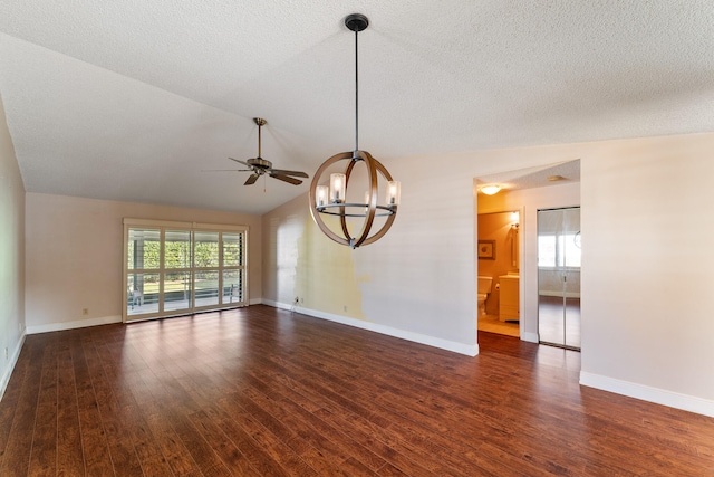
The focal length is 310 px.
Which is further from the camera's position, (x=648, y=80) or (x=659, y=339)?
(x=659, y=339)

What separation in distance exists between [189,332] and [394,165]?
15.0 ft

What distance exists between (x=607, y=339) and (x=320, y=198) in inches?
129

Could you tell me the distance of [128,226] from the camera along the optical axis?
6250 millimetres

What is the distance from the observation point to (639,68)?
77.7 inches

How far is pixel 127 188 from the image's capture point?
562 centimetres

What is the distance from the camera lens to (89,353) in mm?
4312

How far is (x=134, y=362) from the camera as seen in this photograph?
3.97m

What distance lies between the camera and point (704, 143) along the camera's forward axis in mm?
2770

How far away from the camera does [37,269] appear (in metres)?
5.34

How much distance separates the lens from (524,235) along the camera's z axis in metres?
4.99

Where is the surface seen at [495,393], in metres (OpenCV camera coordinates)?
(1.39, 1.55, 3.14)

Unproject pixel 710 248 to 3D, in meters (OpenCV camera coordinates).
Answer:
(3.09, 0.09, 2.74)

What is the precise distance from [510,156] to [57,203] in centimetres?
744

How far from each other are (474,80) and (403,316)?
364 cm

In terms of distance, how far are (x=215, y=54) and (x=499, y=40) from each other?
6.26 feet

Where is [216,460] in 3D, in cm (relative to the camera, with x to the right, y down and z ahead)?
(-96, 152, 214)

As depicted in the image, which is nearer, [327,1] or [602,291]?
[327,1]

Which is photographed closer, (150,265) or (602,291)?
(602,291)

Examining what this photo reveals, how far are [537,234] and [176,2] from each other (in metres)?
5.06

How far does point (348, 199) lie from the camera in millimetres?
6098

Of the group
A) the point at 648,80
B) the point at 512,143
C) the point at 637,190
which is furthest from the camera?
the point at 512,143

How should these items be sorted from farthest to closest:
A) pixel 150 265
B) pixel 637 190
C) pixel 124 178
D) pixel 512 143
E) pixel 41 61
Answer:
pixel 150 265, pixel 124 178, pixel 512 143, pixel 637 190, pixel 41 61
